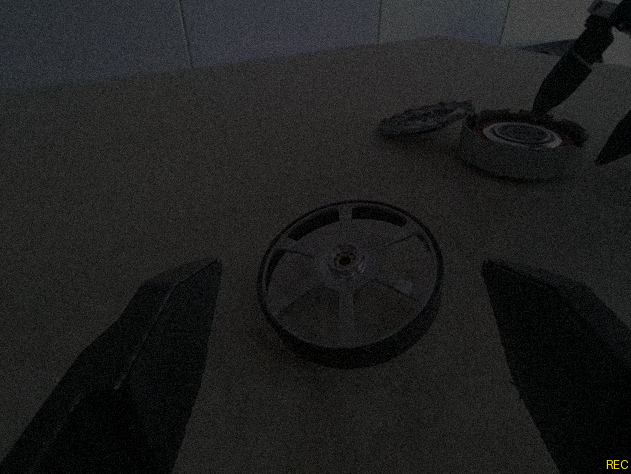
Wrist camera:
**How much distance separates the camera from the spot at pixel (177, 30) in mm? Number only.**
662

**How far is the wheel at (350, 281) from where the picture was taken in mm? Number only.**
170

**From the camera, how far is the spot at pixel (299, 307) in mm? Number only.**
188

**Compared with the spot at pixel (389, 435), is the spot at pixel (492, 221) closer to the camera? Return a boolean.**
False

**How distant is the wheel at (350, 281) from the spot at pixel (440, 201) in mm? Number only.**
139

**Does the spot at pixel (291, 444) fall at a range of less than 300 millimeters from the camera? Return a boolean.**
True

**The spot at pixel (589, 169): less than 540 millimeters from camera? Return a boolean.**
True

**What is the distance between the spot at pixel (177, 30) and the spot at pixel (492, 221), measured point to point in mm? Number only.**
643

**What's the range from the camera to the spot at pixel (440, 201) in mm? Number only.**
280

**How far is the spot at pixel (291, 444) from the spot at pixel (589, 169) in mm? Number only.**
325

